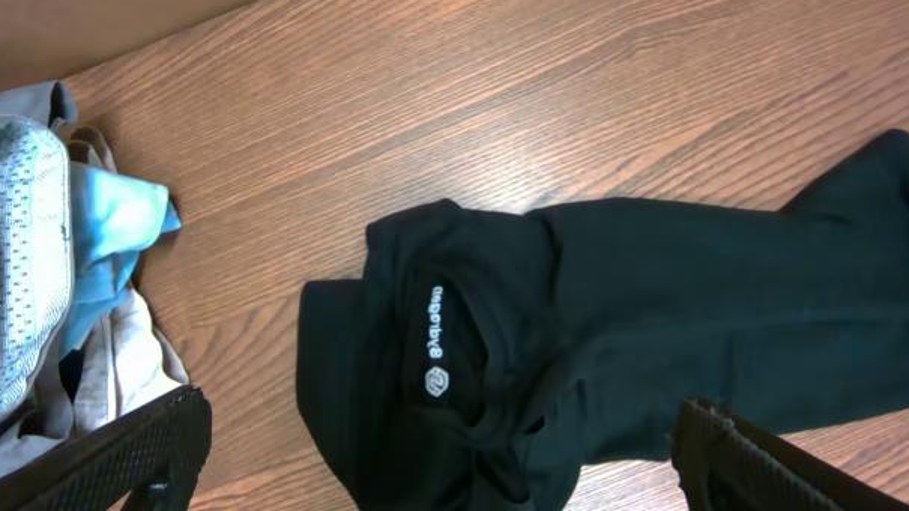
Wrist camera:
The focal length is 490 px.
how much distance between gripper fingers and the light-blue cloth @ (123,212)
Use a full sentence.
From the end effector fingertips to the light-blue cloth it is 36.1 cm.
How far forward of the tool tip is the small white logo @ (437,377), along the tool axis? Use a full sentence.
Along the gripper's pointing direction, the small white logo @ (437,377) lies ahead of the fingertips by 19.3 cm.
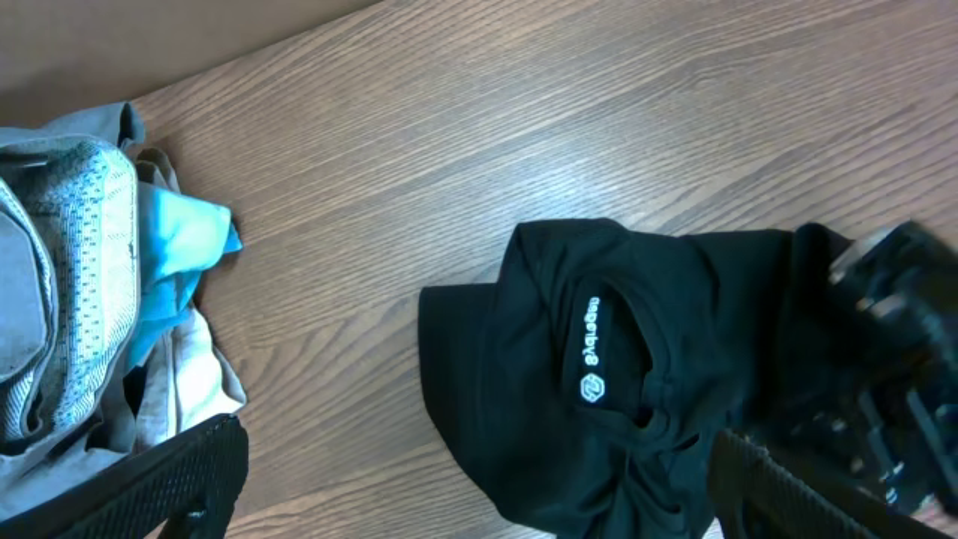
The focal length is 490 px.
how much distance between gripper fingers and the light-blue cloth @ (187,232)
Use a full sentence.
From the end effector fingertips to the light-blue cloth it is 35.3 cm.
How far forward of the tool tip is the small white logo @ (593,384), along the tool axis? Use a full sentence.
Along the gripper's pointing direction, the small white logo @ (593,384) lies ahead of the fingertips by 20.8 cm.
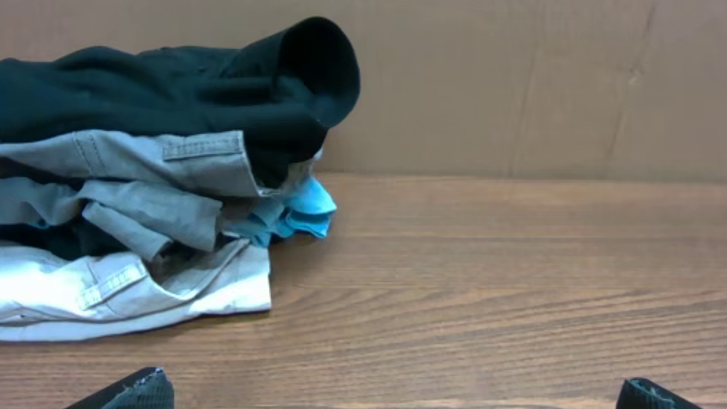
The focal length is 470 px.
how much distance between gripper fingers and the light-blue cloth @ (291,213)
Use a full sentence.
From the end effector fingertips to the light-blue cloth @ (291,213) it is 38.7 cm.
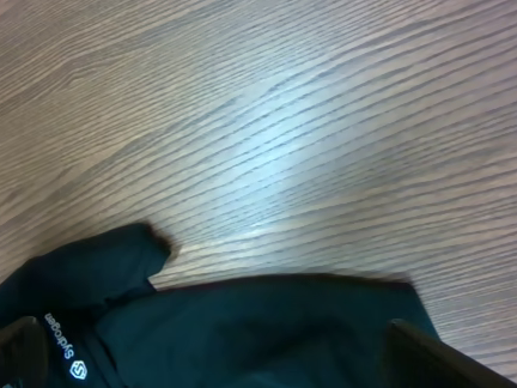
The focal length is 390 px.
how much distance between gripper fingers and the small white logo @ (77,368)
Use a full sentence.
From the end effector fingertips to the small white logo @ (77,368) it is 36.4 cm.
